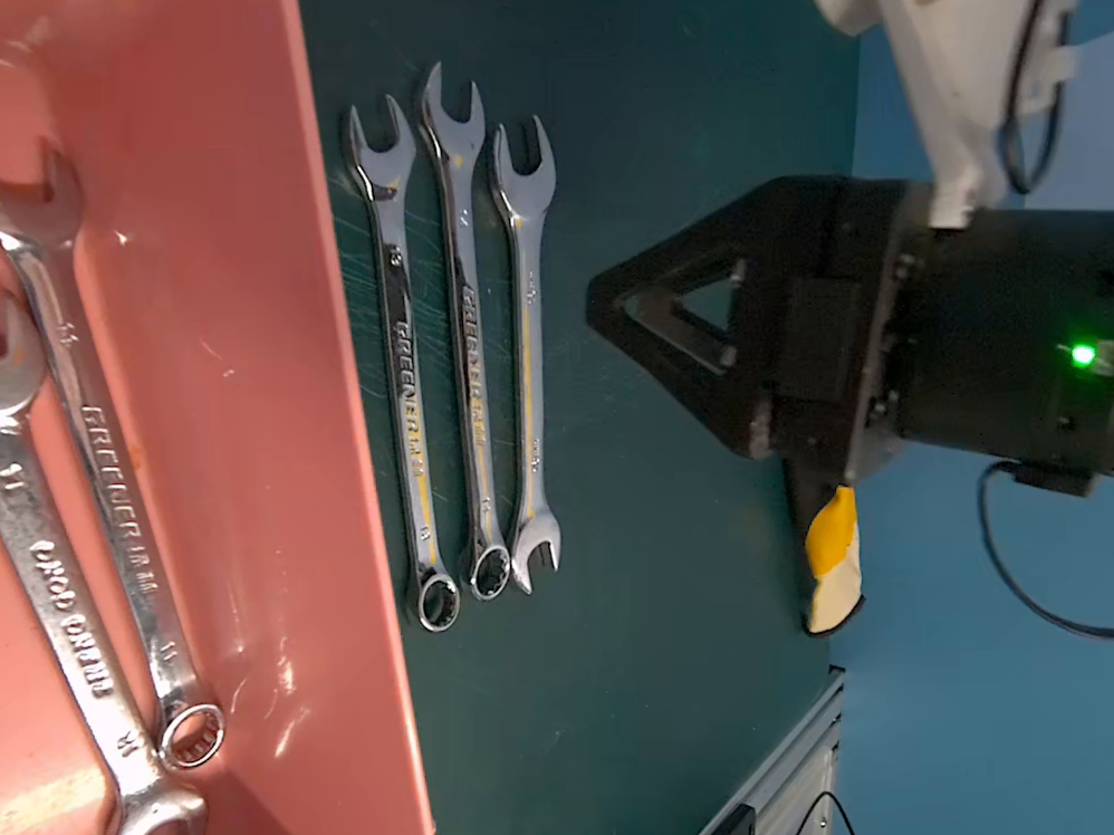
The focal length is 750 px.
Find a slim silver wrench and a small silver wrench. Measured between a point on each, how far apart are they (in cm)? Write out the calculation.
Slim silver wrench: at (459, 137), depth ≈ 25.3 cm
Small silver wrench: at (385, 170), depth ≈ 23.3 cm
Difference across the image ≈ 2.8 cm
Depth difference = 25.3 - 23.3 = 2.0 cm
Straight-line distance = sqrt(difference across the image^2 + depth difference^2) = sqrt(2.8^2 + 2.0^2) = 3.4 cm
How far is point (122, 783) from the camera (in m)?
0.199
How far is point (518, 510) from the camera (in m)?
0.311
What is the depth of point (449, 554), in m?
0.288
